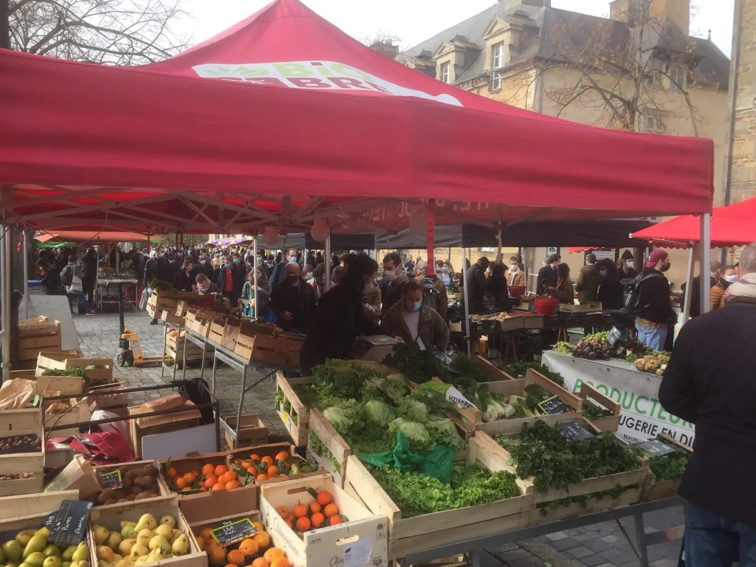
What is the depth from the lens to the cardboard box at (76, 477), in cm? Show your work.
Opposite edges: (81, 455), (46, 492)
Physical size across the view ~ 26.8 cm
Apparent size = sqrt((81 - 46)**2 + (492 - 455)**2) = 51 px
Focal length ~ 540 px
Depth = focal length * physical size / apparent size = 540 * 26.8 / 51 = 283.8 cm
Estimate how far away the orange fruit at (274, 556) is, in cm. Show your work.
Opposite edges: (264, 558), (283, 551)
Physical size across the view ~ 9.7 cm
Apparent size = sqrt((283 - 264)**2 + (558 - 551)**2) = 20 px
Depth = focal length * physical size / apparent size = 540 * 9.7 / 20 = 261.9 cm
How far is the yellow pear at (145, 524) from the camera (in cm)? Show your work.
Opposite edges: (135, 525), (157, 525)
Physical size across the view ~ 10.4 cm
Apparent size = 157 - 135 = 22 px
Depth = focal length * physical size / apparent size = 540 * 10.4 / 22 = 255.3 cm
